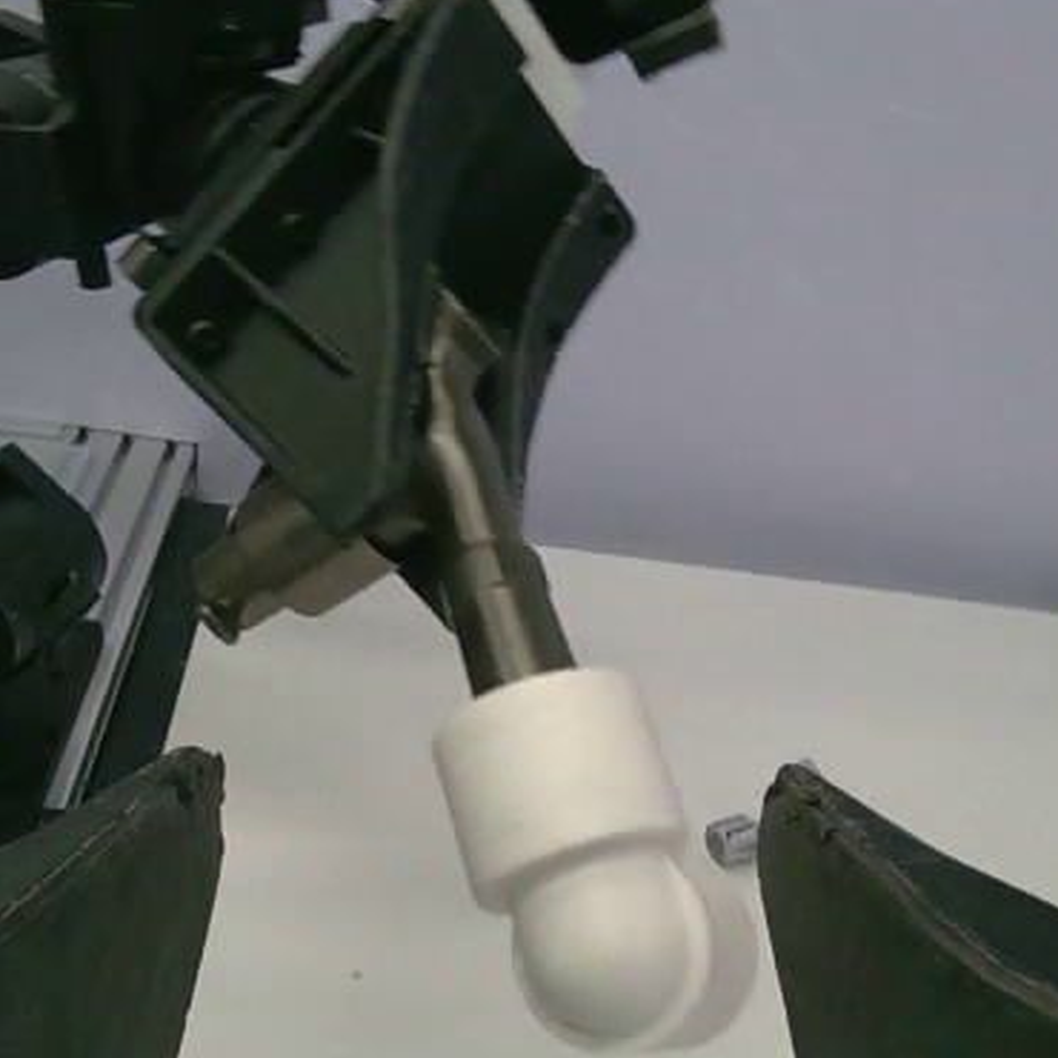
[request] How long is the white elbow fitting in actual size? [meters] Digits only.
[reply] 0.060
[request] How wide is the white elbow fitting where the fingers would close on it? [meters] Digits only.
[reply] 0.030
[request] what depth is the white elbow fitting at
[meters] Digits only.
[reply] 0.161
